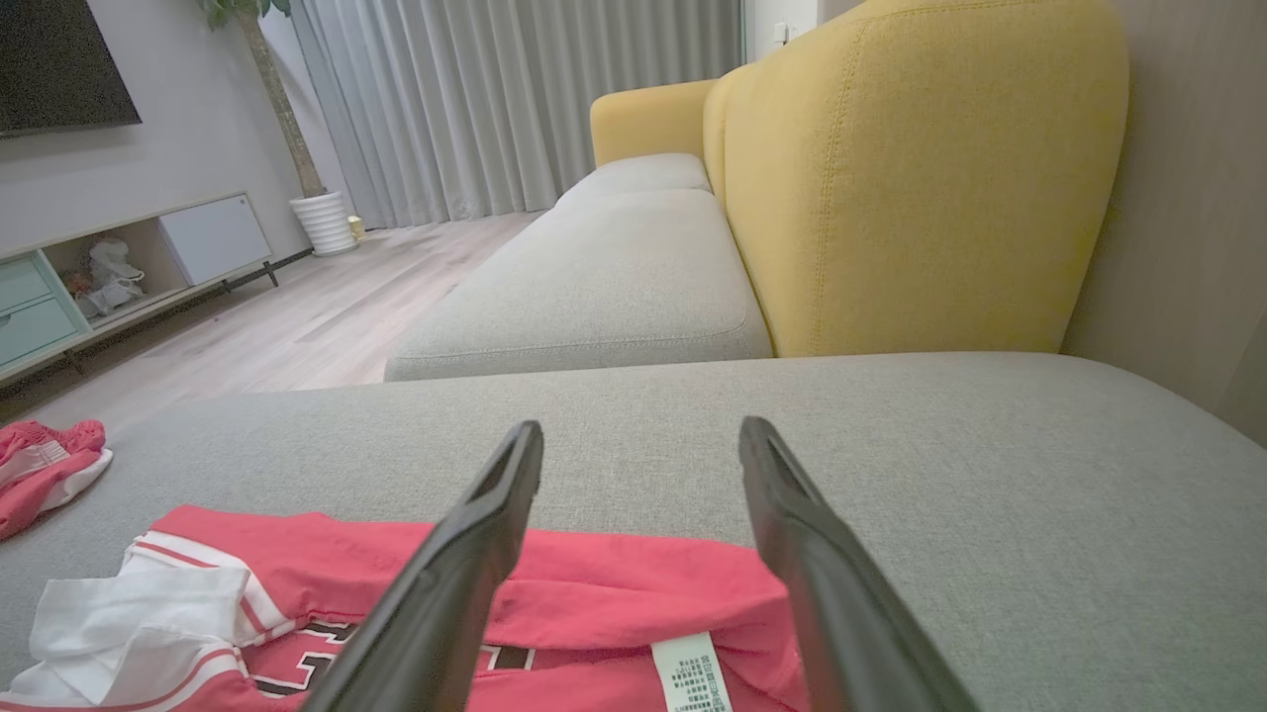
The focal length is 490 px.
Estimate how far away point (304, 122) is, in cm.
329.4
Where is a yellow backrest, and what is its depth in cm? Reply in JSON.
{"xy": [925, 122], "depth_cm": 44.0}
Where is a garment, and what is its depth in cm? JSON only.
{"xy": [605, 594], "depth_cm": 22.7}
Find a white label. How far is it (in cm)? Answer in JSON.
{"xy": [684, 656], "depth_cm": 20.0}
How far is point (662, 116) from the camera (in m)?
2.553
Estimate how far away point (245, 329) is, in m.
2.024
